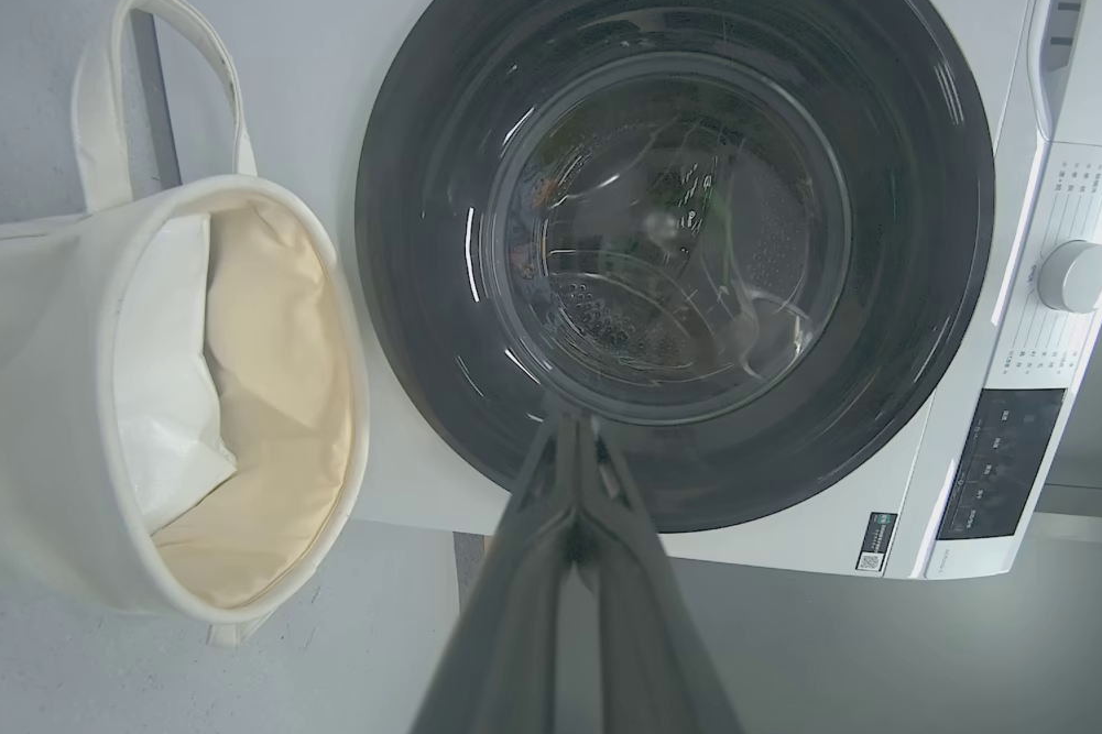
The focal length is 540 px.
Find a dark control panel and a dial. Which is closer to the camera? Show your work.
Dark control panel: at (995, 459), depth ≈ 44.0 cm
Dial: at (1076, 275), depth ≈ 36.2 cm
Compare the depths: 36.2 < 44.0
Closer: dial
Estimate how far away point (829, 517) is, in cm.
50.5
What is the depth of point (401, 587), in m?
1.22
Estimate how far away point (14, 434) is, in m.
0.27
